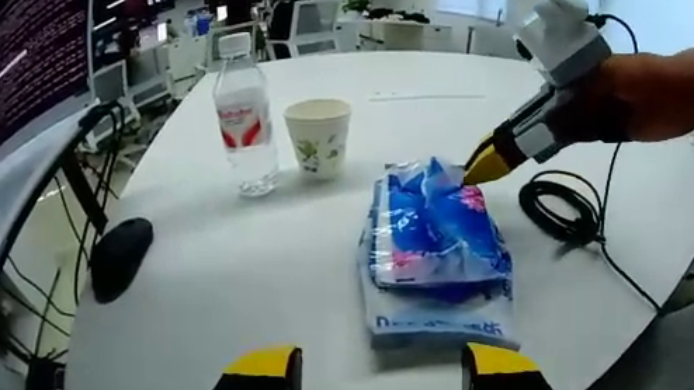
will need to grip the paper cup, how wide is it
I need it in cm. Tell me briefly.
5.9 cm or so.
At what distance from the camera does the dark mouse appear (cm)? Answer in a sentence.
The depth is 22.1 cm.
